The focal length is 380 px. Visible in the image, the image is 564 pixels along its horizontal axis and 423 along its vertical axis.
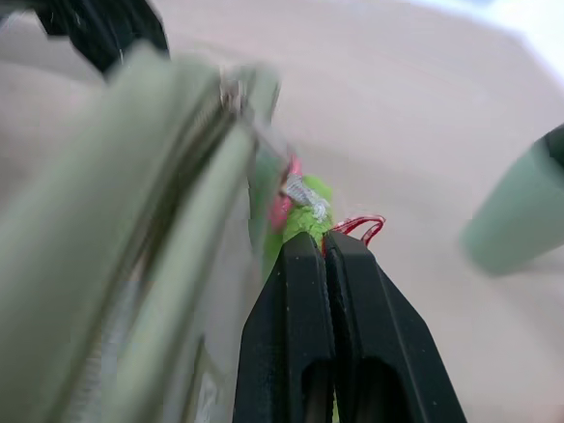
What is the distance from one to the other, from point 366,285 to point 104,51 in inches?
5.31

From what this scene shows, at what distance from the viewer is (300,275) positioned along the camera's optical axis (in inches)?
2.82

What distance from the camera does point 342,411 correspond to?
0.217 ft

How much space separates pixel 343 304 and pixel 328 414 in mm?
18

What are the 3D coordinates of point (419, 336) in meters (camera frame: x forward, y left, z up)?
(0.065, -0.023, -0.021)

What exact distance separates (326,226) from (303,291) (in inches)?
1.44

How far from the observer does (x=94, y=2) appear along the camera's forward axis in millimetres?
143

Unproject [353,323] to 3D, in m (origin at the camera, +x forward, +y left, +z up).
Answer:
(0.064, -0.012, -0.019)

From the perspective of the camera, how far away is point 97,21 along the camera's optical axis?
0.465 ft

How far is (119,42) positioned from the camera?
14.0 cm

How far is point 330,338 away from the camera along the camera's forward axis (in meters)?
0.06

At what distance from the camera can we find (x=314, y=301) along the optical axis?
0.219ft

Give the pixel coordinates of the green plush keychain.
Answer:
[302, 220]

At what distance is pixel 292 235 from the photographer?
10.0cm
